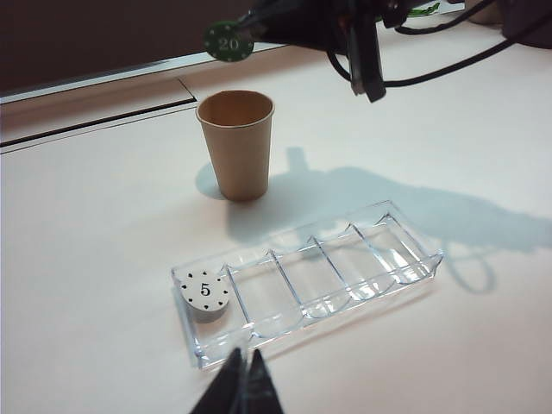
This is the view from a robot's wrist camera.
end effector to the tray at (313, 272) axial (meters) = 0.201
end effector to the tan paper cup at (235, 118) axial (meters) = 0.339
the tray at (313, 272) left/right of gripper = right
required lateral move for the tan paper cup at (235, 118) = left
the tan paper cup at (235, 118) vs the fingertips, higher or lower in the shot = higher
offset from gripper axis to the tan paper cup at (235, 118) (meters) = left by 0.045 / down by 0.037
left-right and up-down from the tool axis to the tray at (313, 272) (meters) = right by 0.033 / down by 0.130
